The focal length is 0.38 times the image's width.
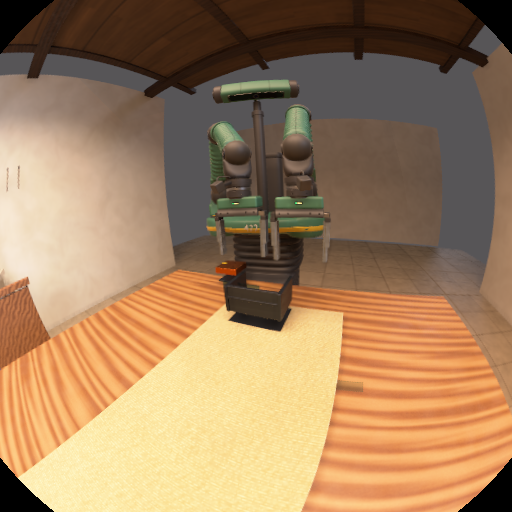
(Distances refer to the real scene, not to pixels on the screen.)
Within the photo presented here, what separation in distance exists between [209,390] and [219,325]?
223 millimetres

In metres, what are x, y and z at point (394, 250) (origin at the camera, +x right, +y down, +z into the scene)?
(3.071, -0.122, 3.607)

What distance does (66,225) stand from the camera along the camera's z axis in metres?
1.581

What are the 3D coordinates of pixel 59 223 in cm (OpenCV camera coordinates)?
(-235.4, -38.9, 148.5)

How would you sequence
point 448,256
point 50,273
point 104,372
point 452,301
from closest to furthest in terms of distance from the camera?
1. point 104,372
2. point 50,273
3. point 452,301
4. point 448,256

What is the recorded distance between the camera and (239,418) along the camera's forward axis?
9.92 inches

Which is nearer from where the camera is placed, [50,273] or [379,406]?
[379,406]

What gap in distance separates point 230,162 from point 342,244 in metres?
4.375

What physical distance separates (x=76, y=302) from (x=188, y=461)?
2733mm

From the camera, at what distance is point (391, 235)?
4.270m

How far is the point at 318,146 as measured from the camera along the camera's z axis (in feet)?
14.366

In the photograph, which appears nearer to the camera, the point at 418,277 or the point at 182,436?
the point at 182,436

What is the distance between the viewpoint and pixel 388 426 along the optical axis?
0.188 meters

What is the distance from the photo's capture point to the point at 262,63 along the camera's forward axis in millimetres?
1869

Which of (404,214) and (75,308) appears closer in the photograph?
(75,308)

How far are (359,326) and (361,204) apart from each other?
4.839 metres

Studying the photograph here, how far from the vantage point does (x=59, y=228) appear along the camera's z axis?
4.896 feet

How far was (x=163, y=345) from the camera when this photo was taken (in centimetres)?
44.8

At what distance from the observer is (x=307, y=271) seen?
2.883 meters

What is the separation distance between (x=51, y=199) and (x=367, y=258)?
193.57 inches

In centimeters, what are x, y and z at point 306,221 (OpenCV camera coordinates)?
(19.6, -13.4, 73.6)

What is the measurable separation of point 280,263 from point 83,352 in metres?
0.830

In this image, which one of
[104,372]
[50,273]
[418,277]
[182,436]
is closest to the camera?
[182,436]
